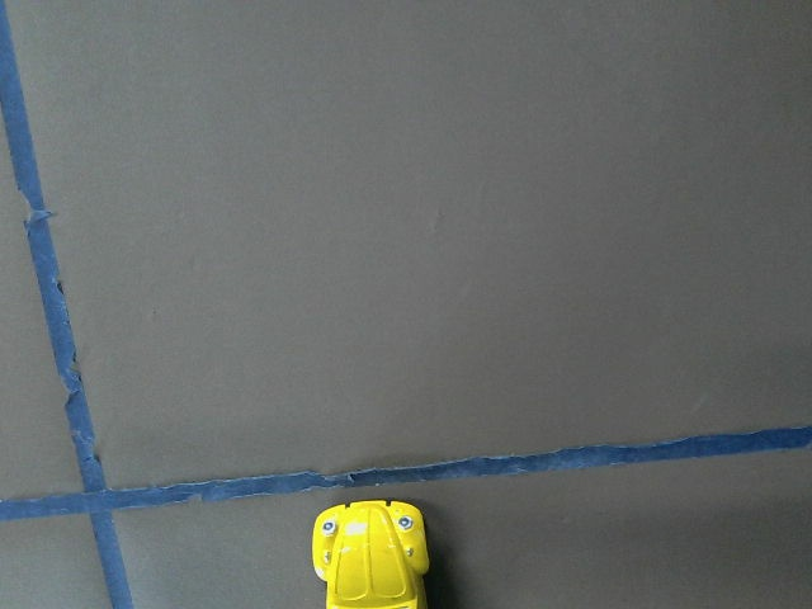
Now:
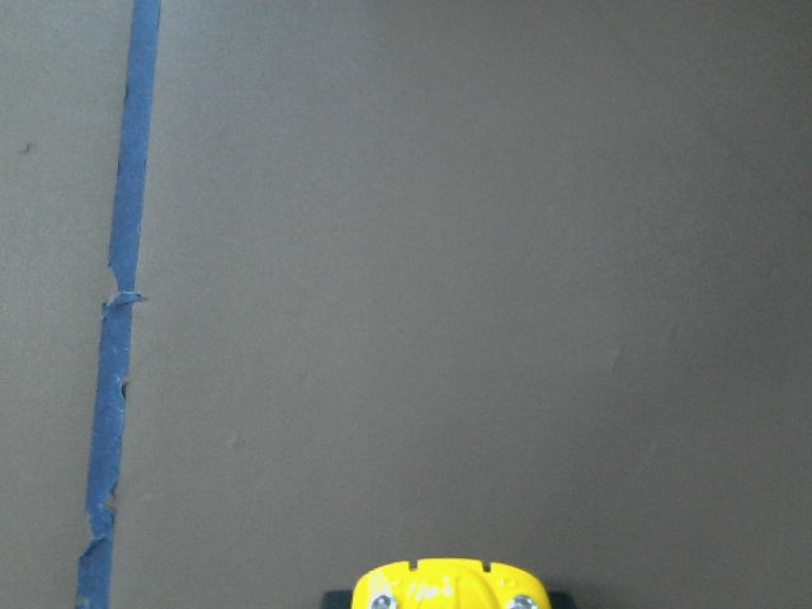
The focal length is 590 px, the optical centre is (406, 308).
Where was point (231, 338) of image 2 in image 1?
[131, 238]
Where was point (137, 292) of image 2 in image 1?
[47, 210]
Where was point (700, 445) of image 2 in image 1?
[501, 282]
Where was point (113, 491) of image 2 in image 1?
[74, 359]
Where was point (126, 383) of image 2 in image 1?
[60, 282]
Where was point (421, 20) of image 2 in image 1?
out of view
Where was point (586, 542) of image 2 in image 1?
[418, 358]
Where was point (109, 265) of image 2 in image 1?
[19, 189]
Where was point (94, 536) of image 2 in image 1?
[70, 390]
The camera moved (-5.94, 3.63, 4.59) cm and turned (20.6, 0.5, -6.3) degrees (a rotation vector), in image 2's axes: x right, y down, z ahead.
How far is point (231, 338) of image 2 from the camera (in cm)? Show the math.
In image 1: (131, 238)
Lens distortion: small
With the camera's turn undone = (131, 238) rotated by (-20.6, -0.5, 6.3) degrees = (119, 422)
Disparity in x = 119 - 231 = -112 px
Pixels from centre = 119 - 406 = -287 px
Depth = (focal length × move right - pixels from centre × move ahead) / disparity = (590 × (-5.94) - (-287) × 4.59) / (-112) = (-3504.6 - (-1317.33)) / (-112) = -2187.27 / (-112) = 19.5 cm
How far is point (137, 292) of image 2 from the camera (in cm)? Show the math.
In image 1: (47, 210)
Lens distortion: small
With the camera's turn undone = (47, 210) rotated by (-20.6, -0.5, 6.3) degrees = (43, 385)
Disparity in x = 43 - 137 = -94 px
Pixels from centre = 43 - 406 = -363 px
Depth = (focal length × move right - pixels from centre × move ahead) / disparity = (590 × (-5.94) - (-363) × 4.59) / (-94) = (-3504.6 - (-1666.17)) / (-94) = -1838.43 / (-94) = 19.6 cm
